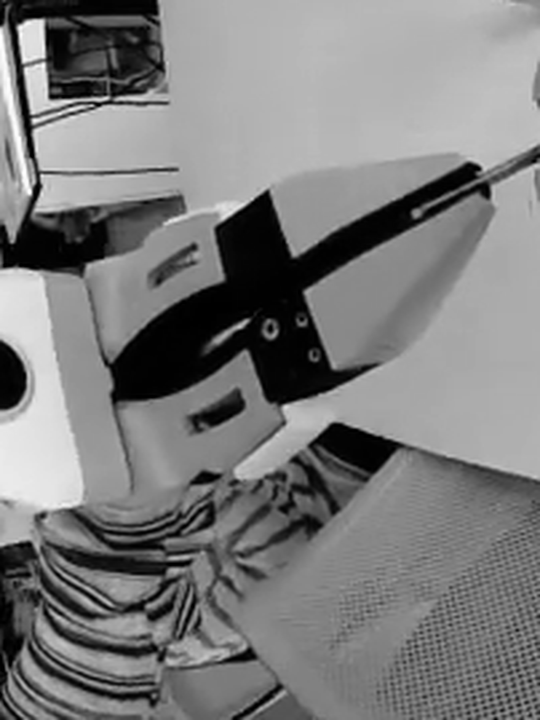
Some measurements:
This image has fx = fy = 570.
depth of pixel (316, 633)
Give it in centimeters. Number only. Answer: 31.0
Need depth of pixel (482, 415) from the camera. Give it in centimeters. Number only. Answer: 30.1
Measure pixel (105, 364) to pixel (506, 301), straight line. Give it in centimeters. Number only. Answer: 19.1
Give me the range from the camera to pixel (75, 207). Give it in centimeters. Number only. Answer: 196.3
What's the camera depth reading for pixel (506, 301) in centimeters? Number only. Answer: 26.3
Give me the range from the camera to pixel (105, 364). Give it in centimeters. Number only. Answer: 17.8
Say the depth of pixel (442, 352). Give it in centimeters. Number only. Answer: 31.2
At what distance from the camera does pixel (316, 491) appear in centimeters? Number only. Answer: 93.4
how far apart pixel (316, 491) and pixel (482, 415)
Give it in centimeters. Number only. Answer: 66.2
